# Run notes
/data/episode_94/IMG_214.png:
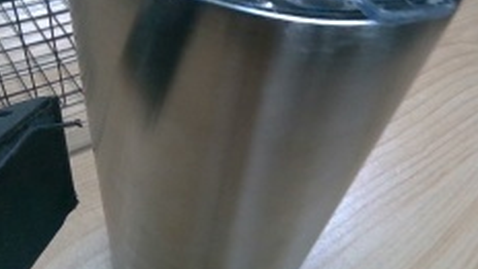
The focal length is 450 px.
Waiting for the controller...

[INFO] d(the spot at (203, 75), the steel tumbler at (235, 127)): 1.5 cm.
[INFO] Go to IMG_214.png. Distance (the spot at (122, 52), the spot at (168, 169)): 3.3 cm.
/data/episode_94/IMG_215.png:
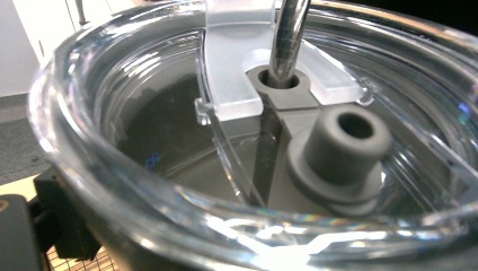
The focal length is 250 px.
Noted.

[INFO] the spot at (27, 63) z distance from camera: 133.3 cm.
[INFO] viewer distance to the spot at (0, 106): 138.2 cm.
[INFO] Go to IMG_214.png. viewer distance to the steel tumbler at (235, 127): 9.5 cm.
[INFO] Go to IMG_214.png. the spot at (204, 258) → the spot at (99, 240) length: 8.9 cm.
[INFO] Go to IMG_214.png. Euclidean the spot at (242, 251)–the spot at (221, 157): 4.7 cm.
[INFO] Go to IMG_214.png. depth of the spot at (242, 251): 13.8 cm.
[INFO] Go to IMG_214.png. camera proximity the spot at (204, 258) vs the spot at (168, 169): The spot at (168, 169).
